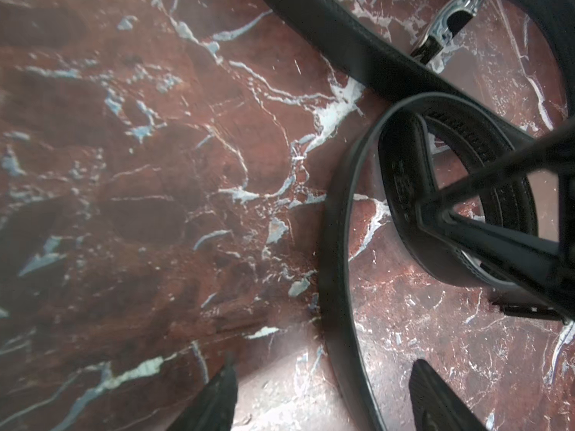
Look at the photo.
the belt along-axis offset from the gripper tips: 115 millimetres.
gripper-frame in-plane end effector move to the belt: Right 69 millimetres / up 77 millimetres.
